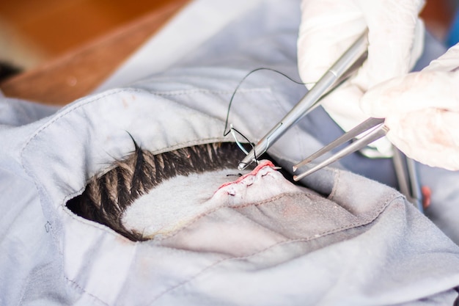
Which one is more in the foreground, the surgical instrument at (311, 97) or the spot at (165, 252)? The spot at (165, 252)
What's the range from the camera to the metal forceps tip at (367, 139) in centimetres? 28.7 centimeters
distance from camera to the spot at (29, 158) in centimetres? 28.7 centimeters
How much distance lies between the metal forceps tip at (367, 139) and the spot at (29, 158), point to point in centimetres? 14.7 centimeters
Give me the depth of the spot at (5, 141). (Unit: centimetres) 29.2 centimeters
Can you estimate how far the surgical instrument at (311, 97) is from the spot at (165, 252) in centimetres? 10.2 centimeters
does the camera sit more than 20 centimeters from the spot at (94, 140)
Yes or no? Yes
